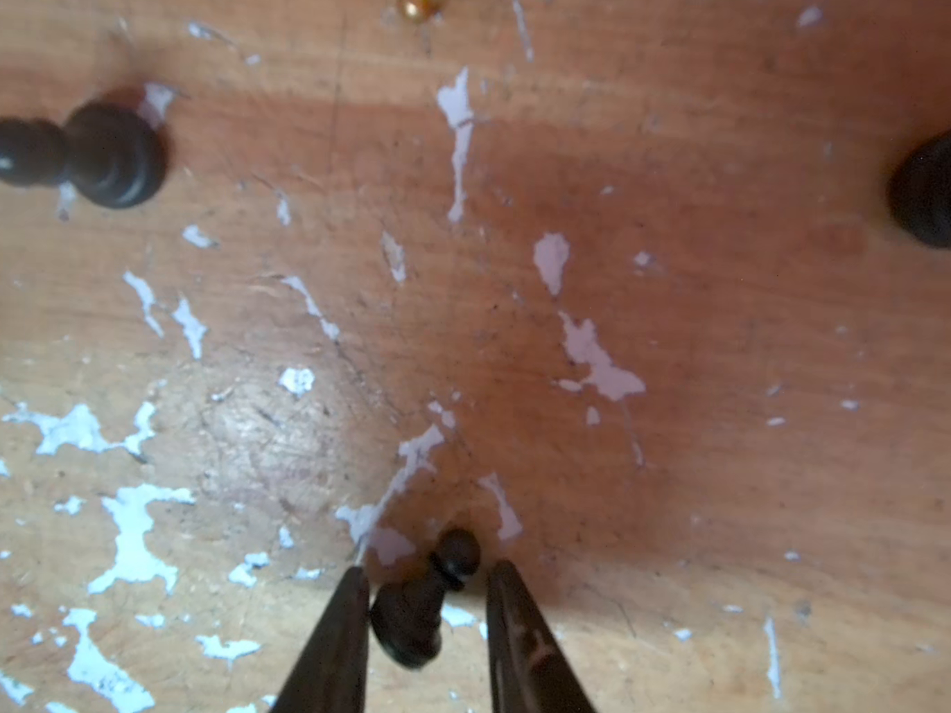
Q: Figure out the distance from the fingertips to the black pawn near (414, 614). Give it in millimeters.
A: 7 millimeters
